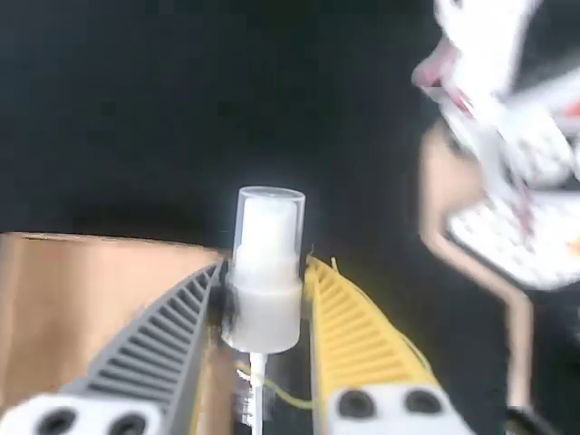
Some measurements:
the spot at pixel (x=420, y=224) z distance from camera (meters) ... 0.277
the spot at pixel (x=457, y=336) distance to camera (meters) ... 0.261
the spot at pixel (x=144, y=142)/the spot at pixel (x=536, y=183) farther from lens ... spot at pixel (x=144, y=142)
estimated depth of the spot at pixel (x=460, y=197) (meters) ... 0.271
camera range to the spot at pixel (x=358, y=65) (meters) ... 0.310
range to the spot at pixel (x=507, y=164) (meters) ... 0.258
